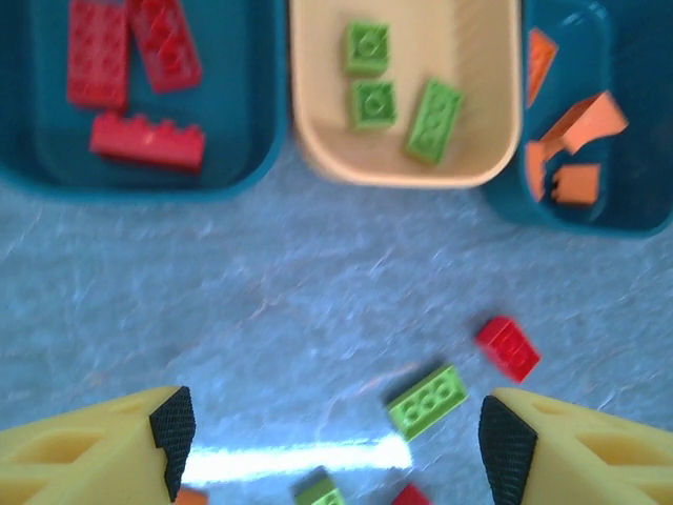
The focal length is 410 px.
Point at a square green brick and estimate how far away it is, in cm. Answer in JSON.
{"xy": [372, 97], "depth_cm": 30.5}
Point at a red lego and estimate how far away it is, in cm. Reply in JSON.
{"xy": [503, 341], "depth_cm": 34.0}
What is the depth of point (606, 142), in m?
0.394
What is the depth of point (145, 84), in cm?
28.1
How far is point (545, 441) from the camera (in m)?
0.067
